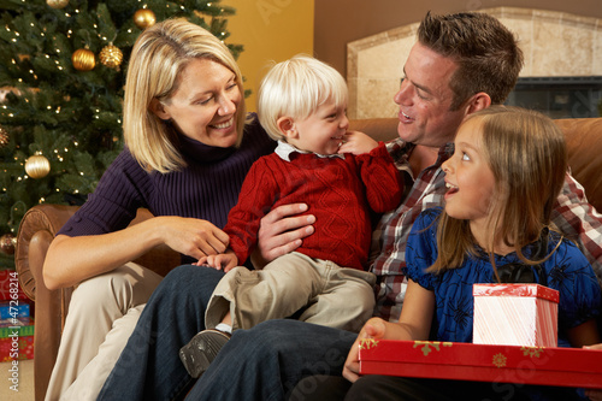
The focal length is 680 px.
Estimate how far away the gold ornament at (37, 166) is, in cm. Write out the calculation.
Opposite edges: (24, 166), (50, 166)
Actual size ≈ 12.1 cm
Size in the image = 50 − 24 = 26 px
Depth = focal length × actual size ÷ size in the image = 680 × 12.1 ÷ 26 = 316.5 cm
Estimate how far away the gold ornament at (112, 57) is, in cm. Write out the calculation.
Opposite edges: (101, 50), (121, 63)
Actual size ≈ 11.2 cm
Size in the image = √((121 − 101)² + (63 − 50)²) = 24 px
Depth = focal length × actual size ÷ size in the image = 680 × 11.2 ÷ 24 = 317.3 cm
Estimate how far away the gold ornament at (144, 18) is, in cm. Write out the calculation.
Opposite edges: (133, 18), (156, 18)
Actual size ≈ 10.7 cm
Size in the image = 156 − 133 = 23 px
Depth = focal length × actual size ÷ size in the image = 680 × 10.7 ÷ 23 = 316.3 cm
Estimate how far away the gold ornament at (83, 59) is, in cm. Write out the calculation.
Opposite edges: (71, 59), (95, 59)
Actual size ≈ 11.2 cm
Size in the image = 95 − 71 = 24 px
Depth = focal length × actual size ÷ size in the image = 680 × 11.2 ÷ 24 = 317.3 cm
